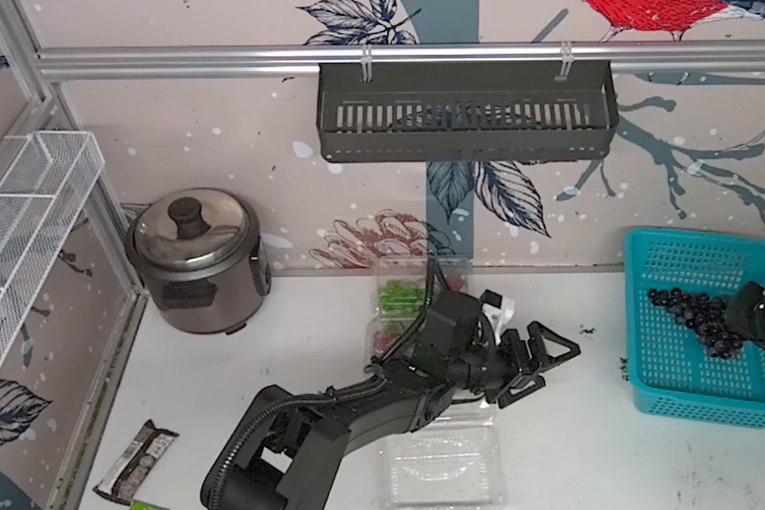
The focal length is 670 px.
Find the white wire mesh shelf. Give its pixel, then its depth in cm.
(36, 191), 91.2 cm
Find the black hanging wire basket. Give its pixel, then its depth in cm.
(370, 112), 95.7 cm
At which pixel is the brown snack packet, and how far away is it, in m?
(134, 465), 0.972 m
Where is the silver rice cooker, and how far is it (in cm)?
(201, 257), 101.4 cm
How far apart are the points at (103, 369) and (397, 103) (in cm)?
68.6
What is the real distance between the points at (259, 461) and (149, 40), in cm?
67.3
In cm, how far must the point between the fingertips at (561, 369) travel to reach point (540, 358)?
10.7
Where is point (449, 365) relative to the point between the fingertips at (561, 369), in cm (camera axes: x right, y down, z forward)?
-15.9, -1.2, -12.4
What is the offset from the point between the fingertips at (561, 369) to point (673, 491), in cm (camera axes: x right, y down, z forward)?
16.5, 17.7, 2.8
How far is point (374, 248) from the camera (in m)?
1.251
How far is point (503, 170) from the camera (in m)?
1.133
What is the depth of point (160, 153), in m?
1.097
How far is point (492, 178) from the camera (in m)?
1.148
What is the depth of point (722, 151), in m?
1.109
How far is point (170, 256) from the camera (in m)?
1.061
